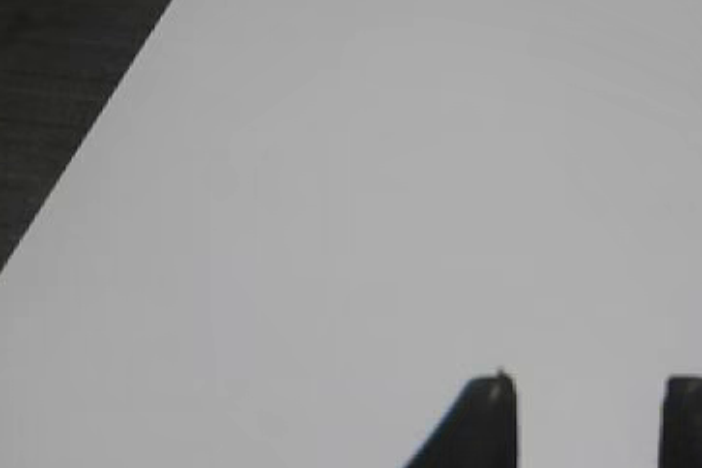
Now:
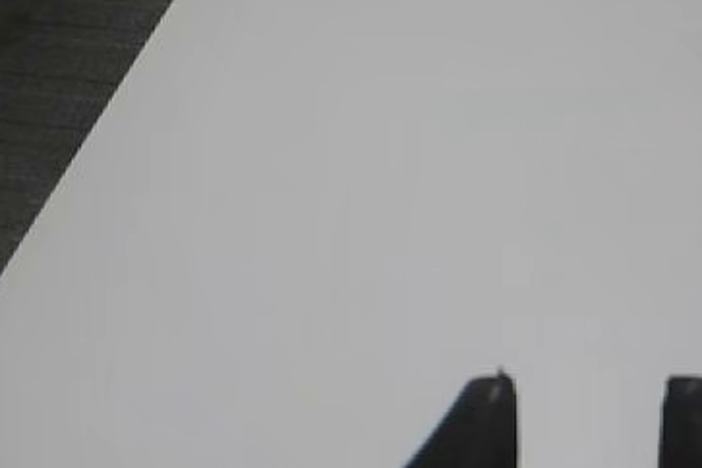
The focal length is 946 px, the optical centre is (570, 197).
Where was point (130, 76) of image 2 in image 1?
[129, 74]
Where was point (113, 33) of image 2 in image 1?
[112, 32]
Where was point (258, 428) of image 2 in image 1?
[257, 428]
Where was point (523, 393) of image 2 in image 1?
[522, 393]
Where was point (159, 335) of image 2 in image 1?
[158, 334]
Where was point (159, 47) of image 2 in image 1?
[158, 45]
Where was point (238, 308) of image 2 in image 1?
[238, 307]
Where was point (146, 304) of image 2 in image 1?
[144, 303]
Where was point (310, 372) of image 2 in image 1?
[309, 371]
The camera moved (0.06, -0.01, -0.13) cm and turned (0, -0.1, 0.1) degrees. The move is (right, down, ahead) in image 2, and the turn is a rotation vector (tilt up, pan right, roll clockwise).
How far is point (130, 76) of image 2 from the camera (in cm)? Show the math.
Match in image 1: (129, 74)
Lens distortion: small
Without the rotation = (129, 74) rotated by (0, 0.1, -0.1) degrees = (131, 75)
Shift in x = 131 − 130 = 1 px, too small to triangulate
Depth by eye ≈ 52.1 cm
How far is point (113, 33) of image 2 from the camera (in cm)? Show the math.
Match in image 1: (112, 32)
Lens distortion: small
Without the rotation = (112, 32) rotated by (0, 0.1, -0.1) degrees = (114, 33)
Shift in x = 114 − 113 = 1 px, too small to triangulate
Depth by eye ≈ 162.1 cm
